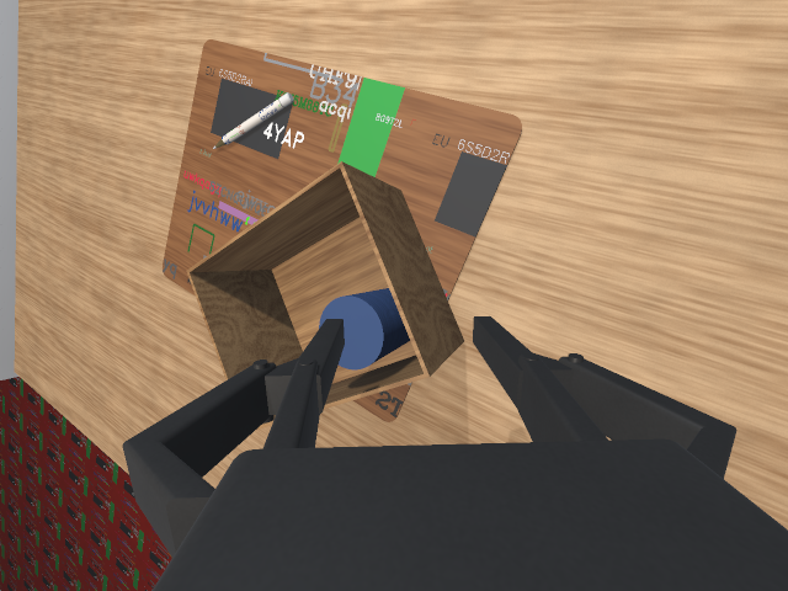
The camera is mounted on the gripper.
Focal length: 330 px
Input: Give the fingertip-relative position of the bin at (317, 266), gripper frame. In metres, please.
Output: 0.077 meters left / 0.008 meters up / 0.155 meters forward
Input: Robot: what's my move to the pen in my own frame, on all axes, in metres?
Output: 0.136 meters left / 0.145 meters up / 0.197 meters forward
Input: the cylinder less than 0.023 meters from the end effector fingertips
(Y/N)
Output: N
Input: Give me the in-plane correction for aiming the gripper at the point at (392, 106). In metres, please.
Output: 0.006 meters left / 0.142 meters up
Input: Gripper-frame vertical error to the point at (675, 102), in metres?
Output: 0.122 meters up
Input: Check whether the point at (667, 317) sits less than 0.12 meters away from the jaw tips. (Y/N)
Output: N
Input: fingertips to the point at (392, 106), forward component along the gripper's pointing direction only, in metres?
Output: 0.143 meters
